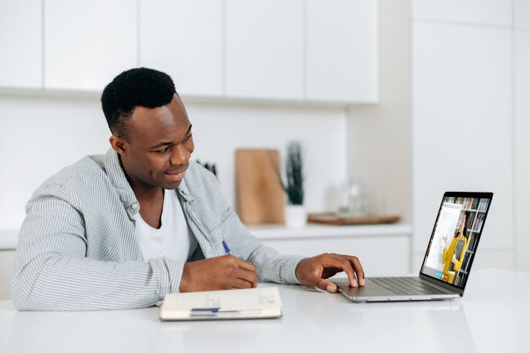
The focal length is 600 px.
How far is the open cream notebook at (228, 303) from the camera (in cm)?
109.3
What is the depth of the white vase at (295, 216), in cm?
308.4
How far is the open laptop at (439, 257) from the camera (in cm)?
133.2
